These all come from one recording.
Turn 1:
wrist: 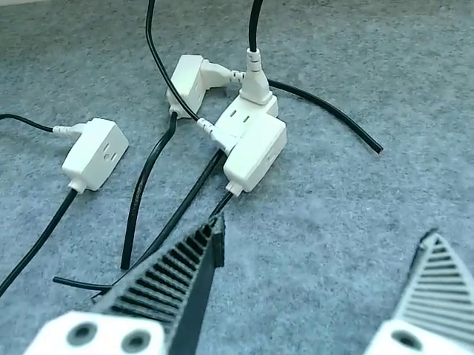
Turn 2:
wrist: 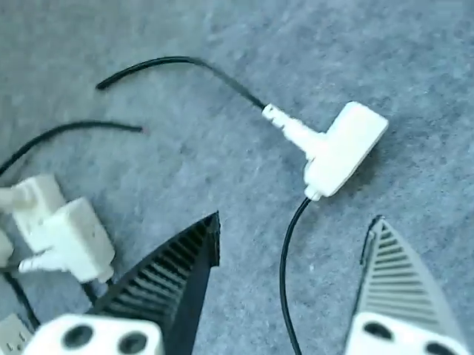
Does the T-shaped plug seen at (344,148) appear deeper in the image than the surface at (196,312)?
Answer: yes
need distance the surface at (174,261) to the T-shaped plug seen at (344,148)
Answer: ~0.116 meters
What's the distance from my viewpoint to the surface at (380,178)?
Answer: About 0.197 meters.
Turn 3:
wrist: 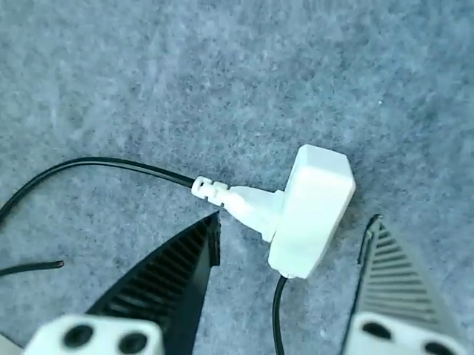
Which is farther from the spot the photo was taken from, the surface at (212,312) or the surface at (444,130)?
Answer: The surface at (212,312) is further away.
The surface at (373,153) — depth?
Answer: Approximately 0.141 meters.
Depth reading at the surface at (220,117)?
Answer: It's about 0.143 meters away.
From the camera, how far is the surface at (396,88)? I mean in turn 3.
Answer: I'd estimate 0.131 meters.
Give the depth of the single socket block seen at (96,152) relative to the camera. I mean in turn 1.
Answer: 0.235 meters or so.
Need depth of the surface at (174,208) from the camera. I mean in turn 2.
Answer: 0.231 meters from the camera.
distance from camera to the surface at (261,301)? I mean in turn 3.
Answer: It's 0.175 meters away.
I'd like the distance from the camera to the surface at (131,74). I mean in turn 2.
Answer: Roughly 0.227 meters.
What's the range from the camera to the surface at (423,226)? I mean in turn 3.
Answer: 0.150 meters from the camera.
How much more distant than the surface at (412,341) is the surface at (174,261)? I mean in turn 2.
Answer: 0.032 meters farther.
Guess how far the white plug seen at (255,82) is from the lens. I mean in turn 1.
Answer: Maybe 0.233 meters.
